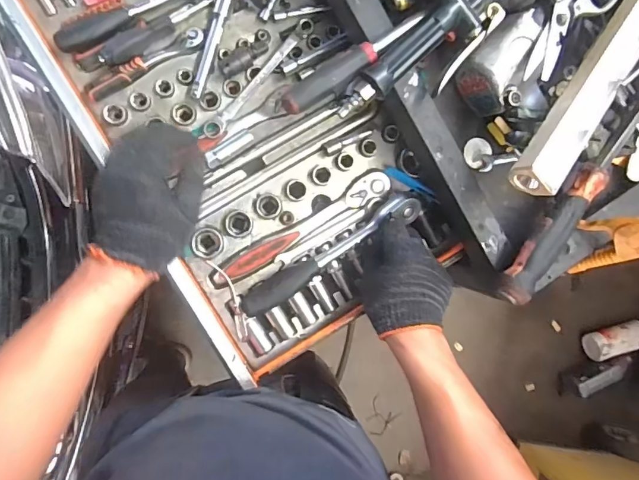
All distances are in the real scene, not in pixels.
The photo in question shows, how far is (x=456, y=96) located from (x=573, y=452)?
143.1 cm

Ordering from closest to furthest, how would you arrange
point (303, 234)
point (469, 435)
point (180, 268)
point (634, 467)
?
1. point (469, 435)
2. point (180, 268)
3. point (303, 234)
4. point (634, 467)

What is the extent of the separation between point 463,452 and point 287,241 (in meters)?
0.303

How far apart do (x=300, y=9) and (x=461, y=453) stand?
0.533 meters

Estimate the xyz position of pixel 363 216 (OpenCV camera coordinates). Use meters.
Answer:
(0.057, -0.031, 0.587)

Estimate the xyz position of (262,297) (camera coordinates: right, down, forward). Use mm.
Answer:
(-68, 69, 555)

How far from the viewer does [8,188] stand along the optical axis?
72.8 cm

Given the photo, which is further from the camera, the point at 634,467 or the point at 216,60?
the point at 634,467

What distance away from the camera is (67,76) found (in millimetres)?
520

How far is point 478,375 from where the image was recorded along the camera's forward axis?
5.284 feet

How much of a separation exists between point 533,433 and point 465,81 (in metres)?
1.696

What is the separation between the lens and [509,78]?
1.551ft

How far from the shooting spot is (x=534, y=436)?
176.3 cm

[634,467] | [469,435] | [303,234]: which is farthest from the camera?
[634,467]

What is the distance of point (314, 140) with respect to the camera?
57.5 centimetres

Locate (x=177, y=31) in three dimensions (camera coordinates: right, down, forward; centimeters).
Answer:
(-16.7, -24.8, 53.9)

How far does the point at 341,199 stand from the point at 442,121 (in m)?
0.157

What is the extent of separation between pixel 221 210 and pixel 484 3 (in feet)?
1.218

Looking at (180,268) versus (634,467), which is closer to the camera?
(180,268)

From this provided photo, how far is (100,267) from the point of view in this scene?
42.2cm

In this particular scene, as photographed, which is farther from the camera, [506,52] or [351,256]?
[351,256]

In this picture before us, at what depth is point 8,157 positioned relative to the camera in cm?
72.4

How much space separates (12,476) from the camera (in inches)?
13.75
